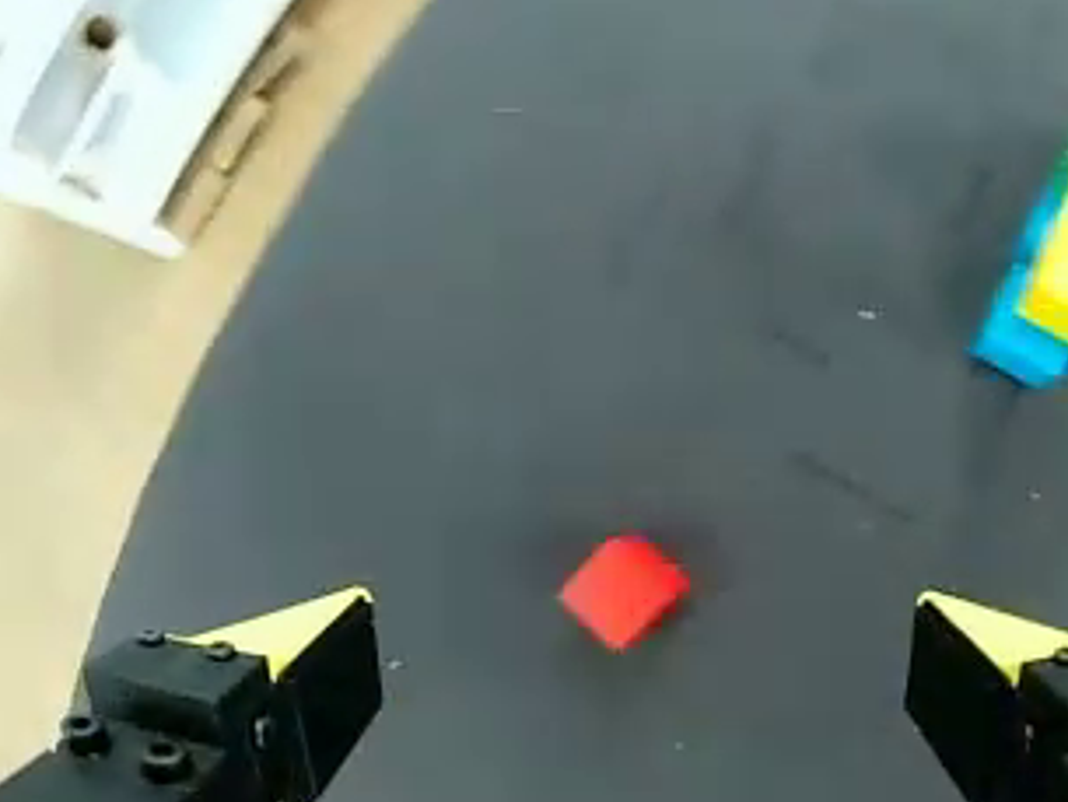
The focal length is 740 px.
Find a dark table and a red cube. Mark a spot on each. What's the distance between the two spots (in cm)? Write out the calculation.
Dark table: pixel (642, 180), depth ≈ 30.9 cm
Red cube: pixel (625, 586), depth ≈ 24.8 cm
Gap across the image ≈ 15.4 cm
Depth gap = 30.9 - 24.8 = 6.1 cm
Straight-line distance = √(gap across the image² + depth gap²) = √(15.4² + 6.1²) = 16.6 cm
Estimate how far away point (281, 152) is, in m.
1.32
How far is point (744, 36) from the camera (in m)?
0.31
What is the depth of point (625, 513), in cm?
28.3
